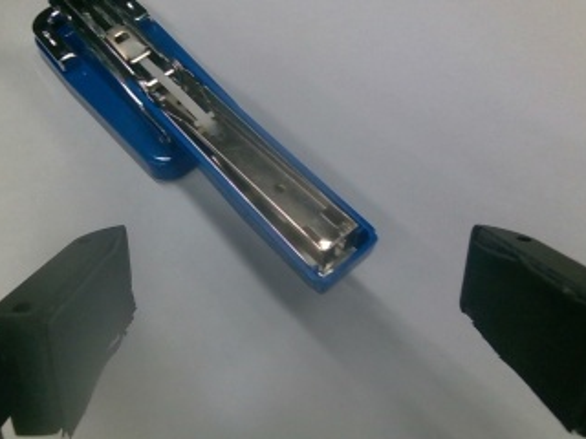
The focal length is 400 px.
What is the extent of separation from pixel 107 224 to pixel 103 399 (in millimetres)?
67

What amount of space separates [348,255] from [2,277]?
13.5 cm

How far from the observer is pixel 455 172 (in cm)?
16.6

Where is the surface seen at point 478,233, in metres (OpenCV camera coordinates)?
(0.041, 0.003, 0.093)

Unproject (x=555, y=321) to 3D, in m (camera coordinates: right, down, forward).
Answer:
(0.046, 0.018, 0.074)

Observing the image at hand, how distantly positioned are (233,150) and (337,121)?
0.07 m

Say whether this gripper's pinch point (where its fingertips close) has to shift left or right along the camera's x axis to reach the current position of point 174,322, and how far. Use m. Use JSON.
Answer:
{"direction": "left", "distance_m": 0.041}

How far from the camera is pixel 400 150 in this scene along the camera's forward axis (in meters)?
0.17

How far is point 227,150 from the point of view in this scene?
0.13 m

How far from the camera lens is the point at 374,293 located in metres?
0.14

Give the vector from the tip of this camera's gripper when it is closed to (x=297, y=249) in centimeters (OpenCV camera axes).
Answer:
(0.2, 0.2, 0.2)

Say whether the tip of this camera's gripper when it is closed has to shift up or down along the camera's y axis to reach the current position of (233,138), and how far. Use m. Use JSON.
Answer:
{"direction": "up", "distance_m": 0.034}

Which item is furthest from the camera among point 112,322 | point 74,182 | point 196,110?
point 74,182

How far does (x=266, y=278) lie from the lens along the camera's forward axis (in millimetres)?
147

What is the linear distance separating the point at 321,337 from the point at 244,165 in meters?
0.06

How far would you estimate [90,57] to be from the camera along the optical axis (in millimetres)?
178

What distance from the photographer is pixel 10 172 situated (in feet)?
0.56

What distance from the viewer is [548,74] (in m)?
0.19

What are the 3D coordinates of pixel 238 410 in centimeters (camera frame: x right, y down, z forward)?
(-1.7, 6.1, 12.6)

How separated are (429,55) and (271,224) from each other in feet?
0.44

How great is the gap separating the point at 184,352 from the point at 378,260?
7.7 cm

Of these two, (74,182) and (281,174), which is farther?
(74,182)

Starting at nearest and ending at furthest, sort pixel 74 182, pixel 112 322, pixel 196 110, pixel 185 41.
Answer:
1. pixel 112 322
2. pixel 196 110
3. pixel 74 182
4. pixel 185 41

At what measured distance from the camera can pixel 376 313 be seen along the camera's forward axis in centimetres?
14.0

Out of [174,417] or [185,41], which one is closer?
[174,417]

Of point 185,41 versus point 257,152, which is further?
point 185,41

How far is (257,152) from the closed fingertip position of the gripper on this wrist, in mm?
36
